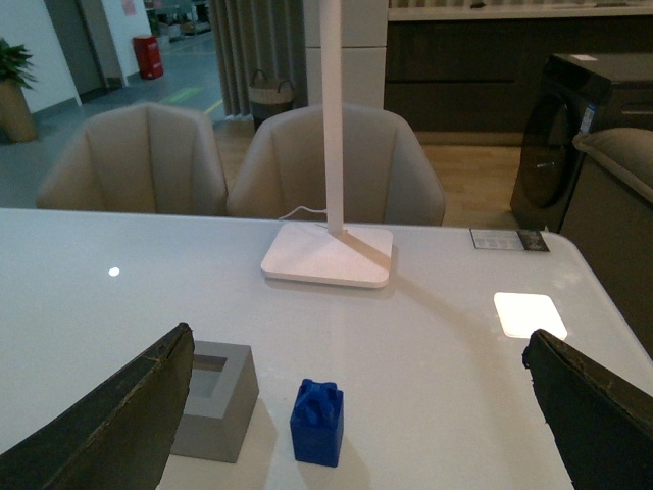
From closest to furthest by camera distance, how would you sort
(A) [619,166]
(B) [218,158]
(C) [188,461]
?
(C) [188,461] → (B) [218,158] → (A) [619,166]

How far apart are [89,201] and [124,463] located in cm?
111.2

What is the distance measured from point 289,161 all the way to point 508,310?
575mm

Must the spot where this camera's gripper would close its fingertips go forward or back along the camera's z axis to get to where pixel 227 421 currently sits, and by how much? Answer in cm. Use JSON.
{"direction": "forward", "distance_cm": 28.1}

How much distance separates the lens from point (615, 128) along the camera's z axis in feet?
4.93

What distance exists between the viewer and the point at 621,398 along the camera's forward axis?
2.91 inches

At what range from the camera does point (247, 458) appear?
0.42m

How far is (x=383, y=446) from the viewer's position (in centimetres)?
43.0

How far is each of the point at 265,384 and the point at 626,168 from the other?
134.0 centimetres

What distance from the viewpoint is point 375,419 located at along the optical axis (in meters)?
0.46

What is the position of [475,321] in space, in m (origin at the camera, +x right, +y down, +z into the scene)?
(0.219, 0.105, 0.595)

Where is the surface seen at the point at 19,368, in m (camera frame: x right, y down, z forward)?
(-0.400, 0.154, 0.525)

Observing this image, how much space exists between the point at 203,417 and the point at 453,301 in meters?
0.41

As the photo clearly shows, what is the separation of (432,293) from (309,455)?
0.34m

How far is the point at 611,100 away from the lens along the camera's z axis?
1461mm

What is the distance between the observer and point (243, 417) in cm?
42.7

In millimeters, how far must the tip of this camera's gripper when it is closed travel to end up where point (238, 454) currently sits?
386

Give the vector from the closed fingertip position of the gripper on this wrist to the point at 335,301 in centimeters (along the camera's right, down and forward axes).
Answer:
(0.5, 5.9, 53.8)

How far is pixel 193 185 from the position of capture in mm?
1026

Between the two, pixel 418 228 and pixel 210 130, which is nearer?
pixel 418 228

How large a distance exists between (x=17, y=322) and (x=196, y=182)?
0.51 metres

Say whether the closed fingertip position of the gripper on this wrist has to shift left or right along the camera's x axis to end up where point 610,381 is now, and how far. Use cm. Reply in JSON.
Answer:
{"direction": "right", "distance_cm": 4.8}

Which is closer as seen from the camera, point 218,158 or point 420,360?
point 420,360

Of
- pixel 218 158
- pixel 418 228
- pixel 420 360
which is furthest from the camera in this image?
pixel 218 158

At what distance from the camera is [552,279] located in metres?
0.68

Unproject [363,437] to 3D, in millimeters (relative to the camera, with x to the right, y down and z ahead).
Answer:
(40, 203, 439)
